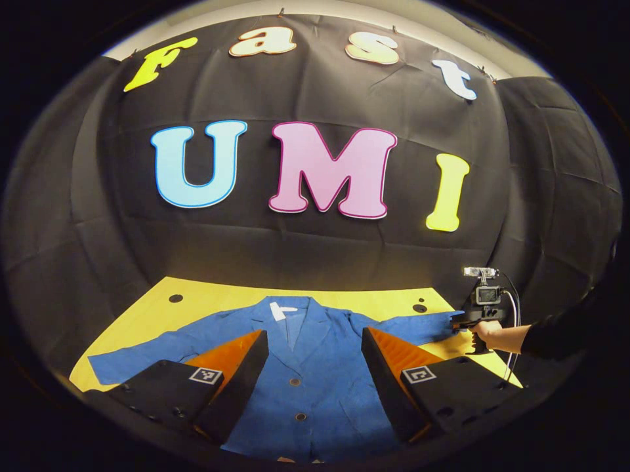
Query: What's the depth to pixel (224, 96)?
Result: 46.5 centimeters.
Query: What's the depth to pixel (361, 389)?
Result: 30.5 centimeters.
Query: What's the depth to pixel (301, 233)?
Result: 64.8 centimeters.
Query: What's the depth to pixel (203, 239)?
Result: 64.4 centimeters.
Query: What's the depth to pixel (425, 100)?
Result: 48.2 centimeters.
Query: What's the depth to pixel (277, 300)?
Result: 65.2 centimeters.
